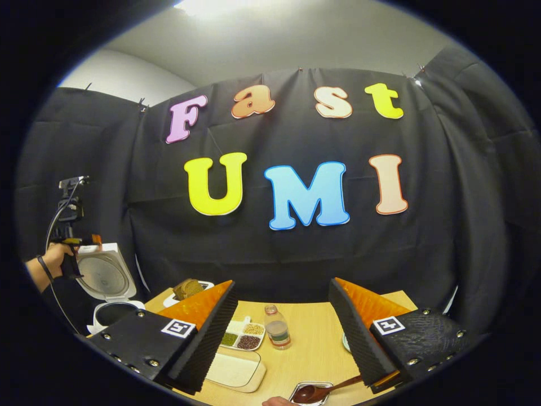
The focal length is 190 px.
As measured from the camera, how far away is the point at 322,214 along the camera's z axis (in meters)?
0.75

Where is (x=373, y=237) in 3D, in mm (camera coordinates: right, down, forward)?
(449, 171, 689)

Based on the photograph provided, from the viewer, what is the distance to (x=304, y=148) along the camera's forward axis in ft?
2.60

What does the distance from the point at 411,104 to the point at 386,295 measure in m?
1.16

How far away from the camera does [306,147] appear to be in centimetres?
79.2

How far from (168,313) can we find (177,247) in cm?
90.9

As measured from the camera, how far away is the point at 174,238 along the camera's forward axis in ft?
2.82

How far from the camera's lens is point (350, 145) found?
29.60 inches

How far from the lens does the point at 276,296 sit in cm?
76.2

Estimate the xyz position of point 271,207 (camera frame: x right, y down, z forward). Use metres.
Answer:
(0.006, 0.021, 0.798)

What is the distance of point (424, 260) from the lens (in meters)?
0.60

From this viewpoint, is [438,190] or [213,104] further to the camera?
[213,104]

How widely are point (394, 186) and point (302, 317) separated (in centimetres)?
73.5

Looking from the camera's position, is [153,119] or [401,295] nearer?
[401,295]

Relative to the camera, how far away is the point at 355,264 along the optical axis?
0.70m

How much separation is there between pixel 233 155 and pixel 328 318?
0.89 meters

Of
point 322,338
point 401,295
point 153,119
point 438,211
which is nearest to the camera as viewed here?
point 322,338

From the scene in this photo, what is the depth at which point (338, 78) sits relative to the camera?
2.630 feet

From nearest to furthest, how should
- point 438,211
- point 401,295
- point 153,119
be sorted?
point 401,295, point 438,211, point 153,119

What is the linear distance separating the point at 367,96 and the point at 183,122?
106.0cm

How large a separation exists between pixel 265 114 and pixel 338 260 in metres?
0.87

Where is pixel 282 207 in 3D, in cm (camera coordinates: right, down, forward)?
(5.2, 2.1, 78.7)
